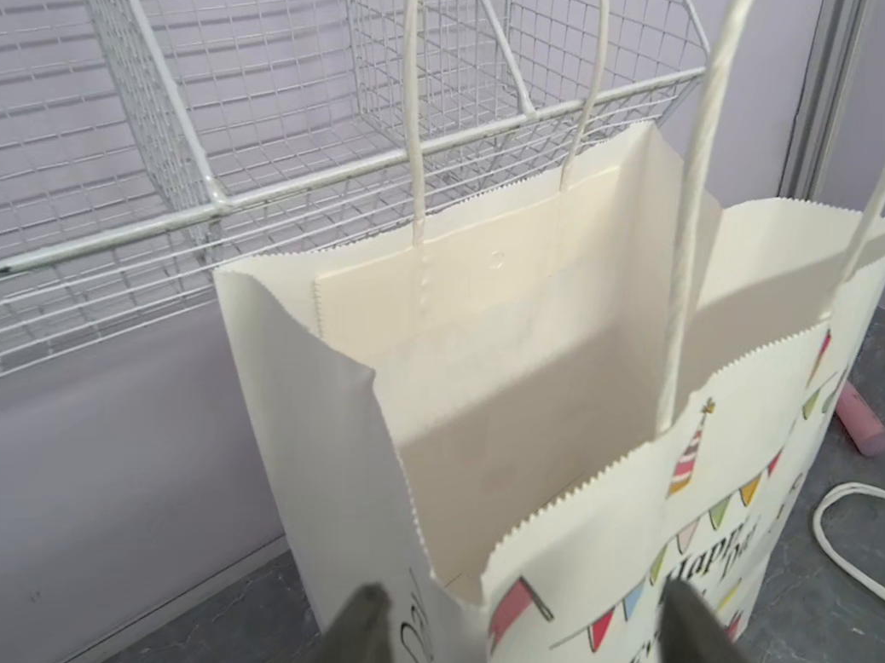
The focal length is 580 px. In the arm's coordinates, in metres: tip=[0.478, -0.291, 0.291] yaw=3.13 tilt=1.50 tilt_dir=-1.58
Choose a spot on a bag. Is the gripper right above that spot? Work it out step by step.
Bag: at (565, 281)
Going straight down, the gripper lands: below the picture
Offset right in the picture ≈ 0.024 m
Offset up in the picture ≈ 0.178 m
Picture right, in the arm's axes = (cos(yaw), sin(yaw)) = (cos(3.13), sin(3.13)) = (-1.000, 0.012)
Picture up, in the arm's axes = (-sin(yaw), cos(yaw)) = (-0.012, -1.000)
Move = offset right * picture right + offset up * picture up = 0.024 * (-1.000, 0.012) + 0.178 * (-0.012, -1.000) = (-0.026, -0.178) m
Target = tip + move = (0.478, -0.291) + (-0.026, -0.178) = (0.452, -0.469) m
Length of the move = sqrt((-0.026)^2 + (-0.178)^2) = 0.180 m
Lined up (within 0.02 m)? 0.180 >= 0.02, so no
